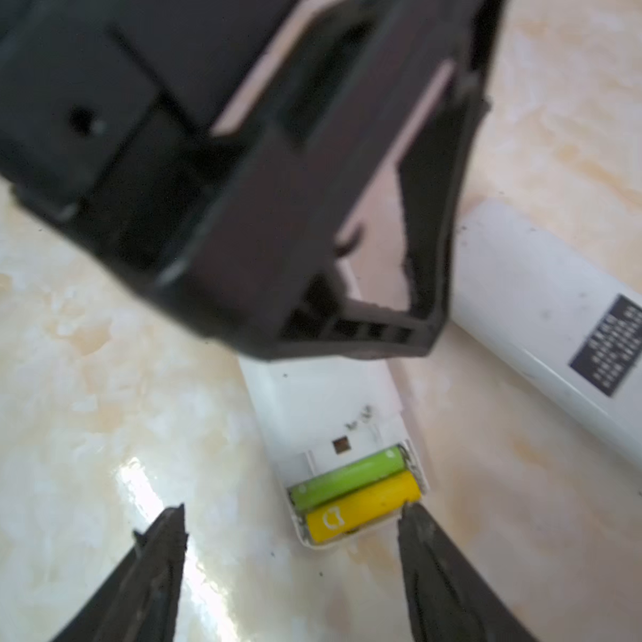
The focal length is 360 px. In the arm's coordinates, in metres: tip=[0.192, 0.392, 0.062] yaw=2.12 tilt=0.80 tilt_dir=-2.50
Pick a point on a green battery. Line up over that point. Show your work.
Green battery: pixel (350, 478)
Where the gripper would land: (293, 507)
Error right in the image ≈ 0.020 m
Error up in the image ≈ 0.009 m
Image right, in the arm's axes = (cos(yaw), sin(yaw)) = (cos(2.12), sin(2.12)) = (-0.522, 0.853)
Image up, in the arm's axes = (-sin(yaw), cos(yaw)) = (-0.853, -0.522)
Move = error right * image right + error up * image up = 0.020 * (-0.522, 0.853) + 0.009 * (-0.853, -0.522) = (-0.018, 0.012) m
New position = tip + move = (0.192, 0.392) + (-0.018, 0.012) = (0.174, 0.404) m
Distance to move = sqrt((-0.018)^2 + 0.012^2) = 0.022 m
Lined up already (within 0.02 m)? 0.022 >= 0.02, so no
